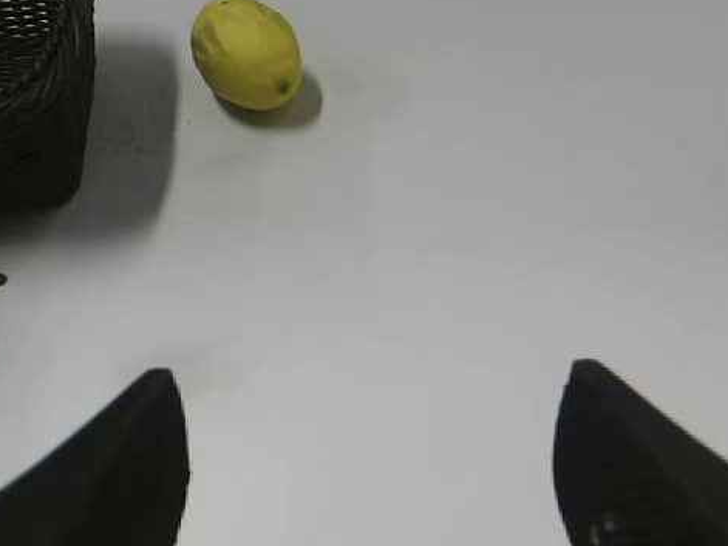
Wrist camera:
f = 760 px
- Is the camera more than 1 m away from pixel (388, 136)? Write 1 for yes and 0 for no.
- 0
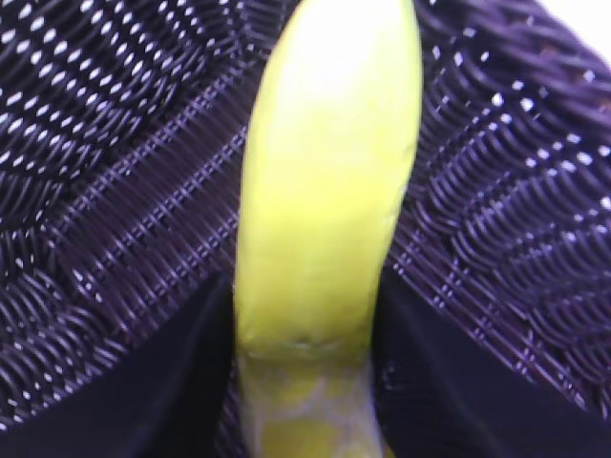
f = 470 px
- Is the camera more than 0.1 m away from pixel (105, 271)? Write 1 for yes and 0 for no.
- 1
